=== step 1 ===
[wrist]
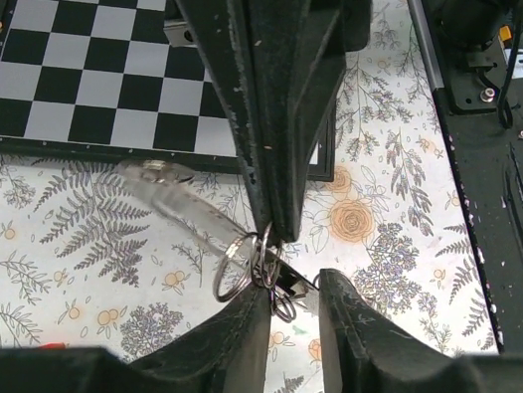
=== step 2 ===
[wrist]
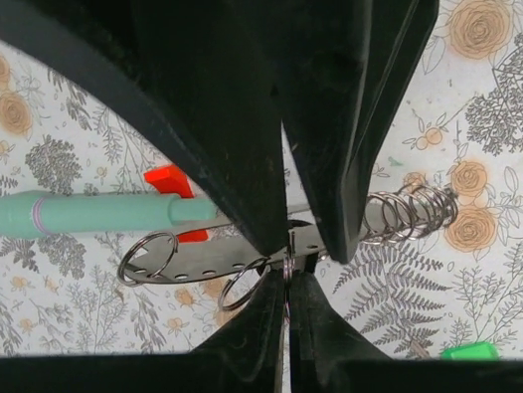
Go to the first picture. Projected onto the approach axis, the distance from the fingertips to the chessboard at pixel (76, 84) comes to 10.1 inches.
